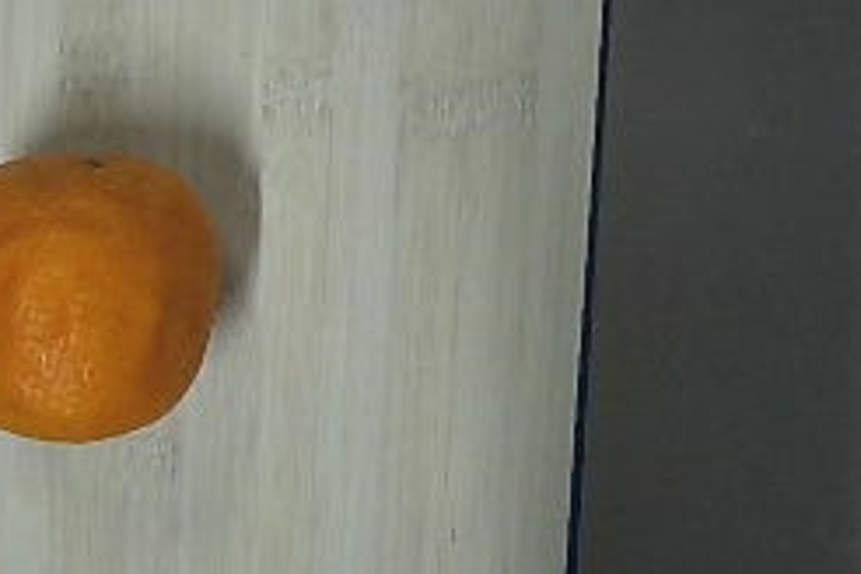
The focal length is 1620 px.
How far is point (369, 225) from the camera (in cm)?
46.5
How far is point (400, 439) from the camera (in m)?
0.475
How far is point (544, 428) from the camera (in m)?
0.474
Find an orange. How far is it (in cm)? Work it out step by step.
Position in the image: (78, 264)
Opposite edges: (75, 155), (75, 442)
Apparent span = 442 - 155 = 287 px
True span ≈ 7.3 cm
Distance = focal length * true span / apparent span = 1620 * 7.3 / 287 = 41.2 cm
